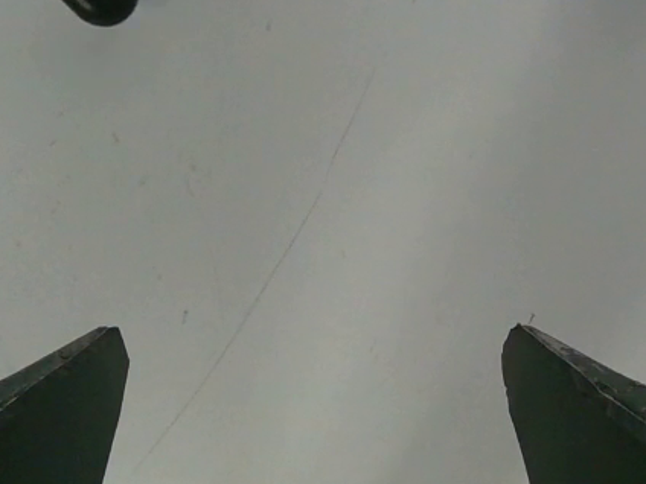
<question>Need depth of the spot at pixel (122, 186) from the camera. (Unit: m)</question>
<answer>About 0.375 meters</answer>
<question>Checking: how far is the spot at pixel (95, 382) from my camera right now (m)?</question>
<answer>About 0.126 meters</answer>
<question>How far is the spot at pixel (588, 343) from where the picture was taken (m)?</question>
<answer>About 0.345 meters</answer>
